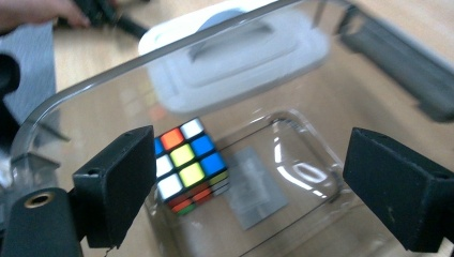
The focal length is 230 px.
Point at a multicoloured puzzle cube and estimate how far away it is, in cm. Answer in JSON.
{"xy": [191, 168], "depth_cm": 19.2}
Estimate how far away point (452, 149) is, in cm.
23.2
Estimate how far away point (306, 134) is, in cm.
26.0
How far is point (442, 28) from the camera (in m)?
0.327
